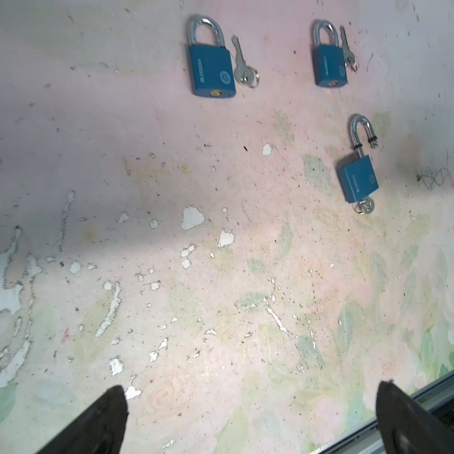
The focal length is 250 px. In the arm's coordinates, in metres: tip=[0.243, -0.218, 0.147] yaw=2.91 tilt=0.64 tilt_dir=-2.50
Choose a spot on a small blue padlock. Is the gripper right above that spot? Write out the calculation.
Small blue padlock: at (210, 62)
Going straight down, the gripper lands at: (178, 313)
Error right in the picture ≈ 0.025 m
Error up in the picture ≈ 0.202 m
Picture right, in the arm's axes = (cos(yaw), sin(yaw)) = (cos(2.91), sin(2.91)) = (-0.973, 0.230)
Picture up, in the arm's axes = (-sin(yaw), cos(yaw)) = (-0.230, -0.973)
Move = error right × picture right + error up × picture up = 0.025 × (-0.973, 0.230) + 0.202 × (-0.230, -0.973) = (-0.071, -0.191) m
Goal = tip + move = (0.243, -0.218) + (-0.071, -0.191) = (0.172, -0.409) m
Distance to move = √((-0.071)² + (-0.191)²) = 0.204 m
Lined up (within 0.02 m)? 0.204 ≥ 0.02, so no
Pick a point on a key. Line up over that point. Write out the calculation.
Key: at (349, 55)
Going straight down, the gripper lands at: (178, 313)
Error right in the picture ≈ 0.194 m
Error up in the picture ≈ 0.263 m
Picture right, in the arm's axes = (cos(yaw), sin(yaw)) = (cos(2.91), sin(2.91)) = (-0.973, 0.230)
Picture up, in the arm's axes = (-sin(yaw), cos(yaw)) = (-0.230, -0.973)
Move = error right × picture right + error up × picture up = 0.194 × (-0.973, 0.230) + 0.263 × (-0.230, -0.973) = (-0.249, -0.211) m
Goal = tip + move = (0.243, -0.218) + (-0.249, -0.211) = (-0.006, -0.429) m
Distance to move = √((-0.249)² + (-0.211)²) = 0.326 m
Lined up to begin with (within 0.02 m)? 0.326 ≥ 0.02, so no
